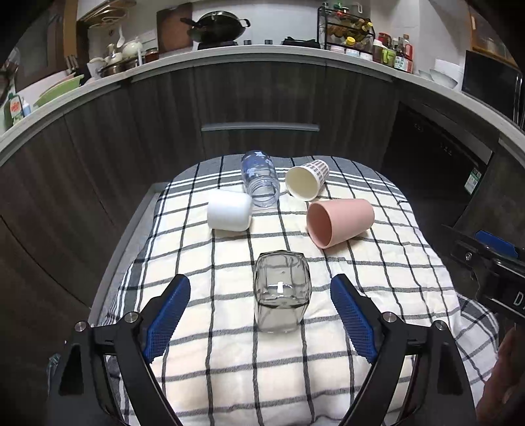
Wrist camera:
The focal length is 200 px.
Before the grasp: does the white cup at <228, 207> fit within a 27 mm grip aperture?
No.

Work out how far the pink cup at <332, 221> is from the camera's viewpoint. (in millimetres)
272 mm.

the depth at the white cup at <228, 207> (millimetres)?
302 mm.

